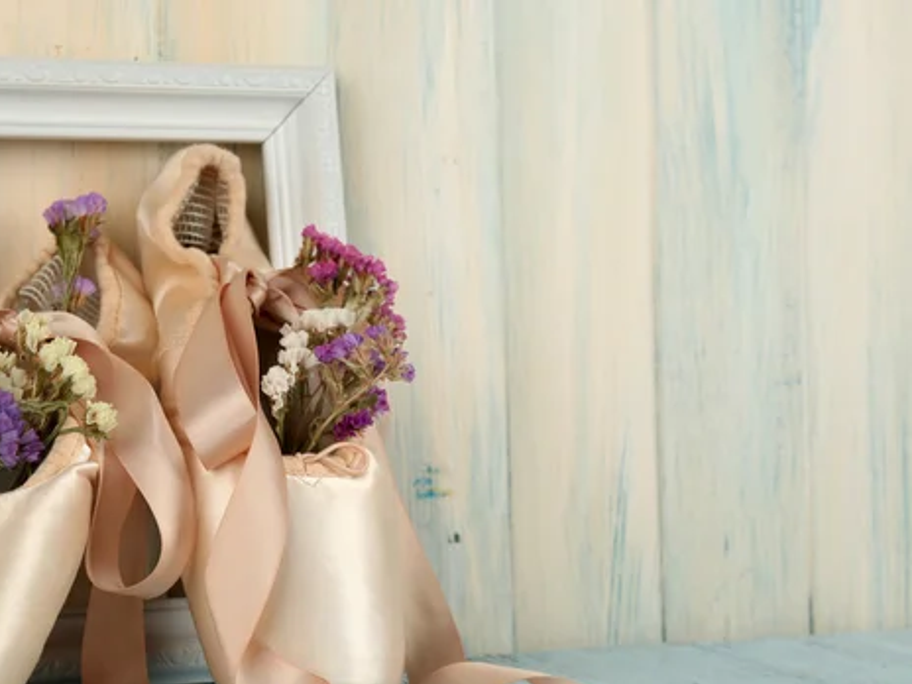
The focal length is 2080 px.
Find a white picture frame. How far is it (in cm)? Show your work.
Position in the image: (75, 109)
Endpoints: (40, 61), (199, 681)
Size in the image = √((199 - 40)² + (681 - 61)²) = 640 px
Physical size ≈ 24.5 cm
Depth = focal length · physical size / size in the image = 2080 · 24.5 / 640 = 79.6 cm
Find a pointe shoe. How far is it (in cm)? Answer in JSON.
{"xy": [181, 299], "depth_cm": 77.2}
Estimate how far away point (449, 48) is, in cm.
86.5
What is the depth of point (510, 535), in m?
0.873
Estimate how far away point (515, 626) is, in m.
0.874
